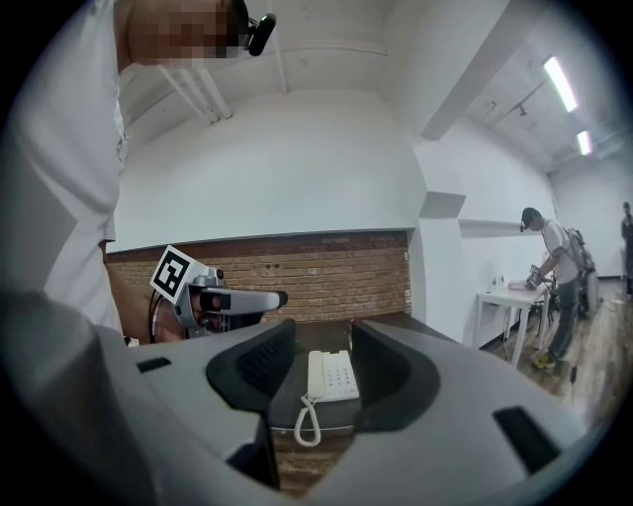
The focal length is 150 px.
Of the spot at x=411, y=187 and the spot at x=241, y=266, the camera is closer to the spot at x=411, y=187.
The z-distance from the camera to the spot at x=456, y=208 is 89.7cm.
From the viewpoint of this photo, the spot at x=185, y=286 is 14.3cm away.
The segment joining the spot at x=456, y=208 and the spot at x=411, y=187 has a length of 40.1cm.
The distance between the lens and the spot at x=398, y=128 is 111.0cm.
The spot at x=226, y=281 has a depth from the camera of 110.2cm.
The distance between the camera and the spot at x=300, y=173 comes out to 104.9cm.
